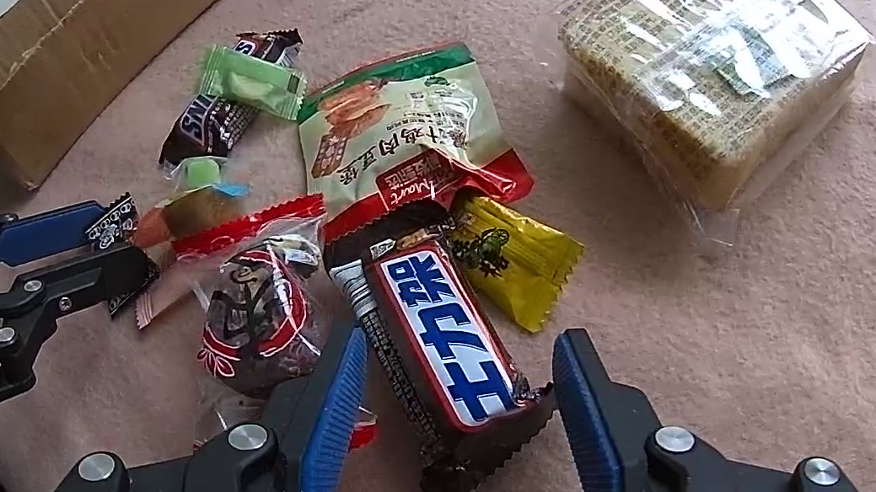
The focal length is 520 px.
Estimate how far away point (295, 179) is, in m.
0.187
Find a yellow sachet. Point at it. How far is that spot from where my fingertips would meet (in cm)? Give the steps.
Where the fingertips would meet: at (456, 349), depth ≈ 12.9 cm
Yellow sachet: at (522, 262), depth ≈ 14.2 cm
Forward = object depth - fingertip depth = 14.2 - 12.9 = 1.3 cm
Right of the fingertips ≈ 1.8 cm
Down from the fingertips ≈ -2.1 cm
Straight-line distance = √(forward² + right² + down²) = √(1.3² + 1.8² + (-2.1)²) = 3.1 cm
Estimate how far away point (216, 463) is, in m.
0.066
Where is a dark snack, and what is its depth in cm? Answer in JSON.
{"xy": [470, 406], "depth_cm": 10.1}
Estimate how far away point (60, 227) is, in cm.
17.2
